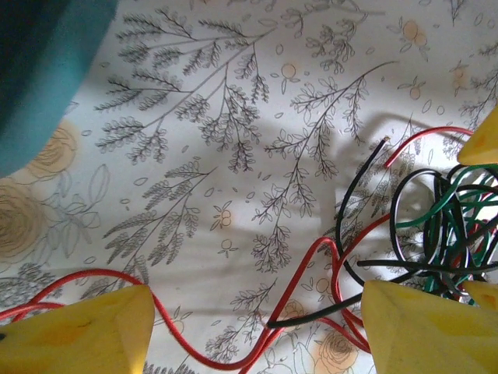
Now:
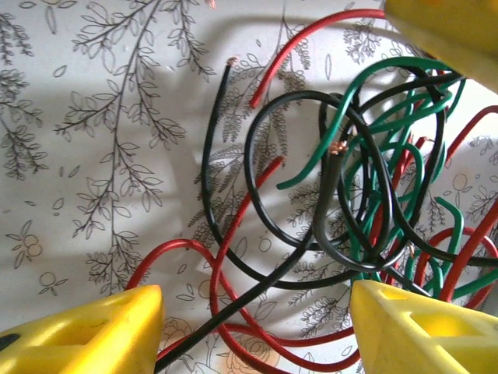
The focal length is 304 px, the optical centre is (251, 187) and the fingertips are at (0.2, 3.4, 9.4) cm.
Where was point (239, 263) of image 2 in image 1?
[351, 272]
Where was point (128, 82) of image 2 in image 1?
[314, 132]
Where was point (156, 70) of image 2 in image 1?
[331, 130]
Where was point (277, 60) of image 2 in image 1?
[404, 145]
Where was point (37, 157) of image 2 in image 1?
[249, 161]
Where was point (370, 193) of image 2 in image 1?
[447, 247]
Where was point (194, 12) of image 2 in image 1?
[361, 103]
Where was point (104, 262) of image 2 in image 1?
[264, 244]
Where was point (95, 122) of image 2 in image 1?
[288, 150]
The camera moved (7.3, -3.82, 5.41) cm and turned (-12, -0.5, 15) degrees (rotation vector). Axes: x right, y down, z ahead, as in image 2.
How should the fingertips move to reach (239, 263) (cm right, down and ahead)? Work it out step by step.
Same point in image 1: (351, 272)
Lens distortion: small
Corrected for the turn = (351, 272) rotated by (12, 0.5, -15) degrees = (361, 179)
Parallax in x = 361 − 239 = 122 px
Pixels from centre = 361 − 251 = 110 px
Depth = (focal length × move right − pixels from centre × move ahead) ÷ parallax = (304 × 7.3 − 110 × 5.41) ÷ 122 = (2219.2 − 595.1) ÷ 122 = 1624.1 ÷ 122 = 13.3 cm
Right of the camera = (x − centre x) × depth ÷ focal length = (239 − 251) × 13.3 ÷ 304 = -0.5 cm
Down from the camera = (y − centre y) × depth ÷ focal length = (263 − 187) × 13.3 ÷ 304 = 3.3 cm
From the fingertips = (right, down, depth) − fingertips = (-0.5, 3.3, 13.3) − (0.2, 3.4, 9.4) = (-0.7, -0.1, 3.9) cm
Between the fingers? no
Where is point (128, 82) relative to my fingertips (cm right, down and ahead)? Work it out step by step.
Same point in image 1: (314, 132)
Lens distortion: small
Corrected for the turn = (314, 132) rotated by (12, 0.5, -15) degrees = (295, 47)
Parallax in x = 295 − 128 = 167 px
Pixels from centre = 295 − 251 = 44 px
Depth = (focal length × move right − pixels from centre × move ahead) ÷ parallax = (304 × 7.3 − 44 × 5.41) ÷ 167 = (2219.2 − 238.04) ÷ 167 = 1981.16 ÷ 167 = 11.9 cm
Right of the camera = (x − centre x) × depth ÷ focal length = (128 − 251) × 11.9 ÷ 304 = -4.8 cm
Down from the camera = (y − centre y) × depth ÷ focal length = (82 − 187) × 11.9 ÷ 304 = -4.1 cm
From the fingertips = (right, down, depth) − fingertips = (-4.8, -4.1, 11.9) − (0.2, 3.4, 9.4) = (-5.0, -7.5, 2.5) cm
Between the fingers? no
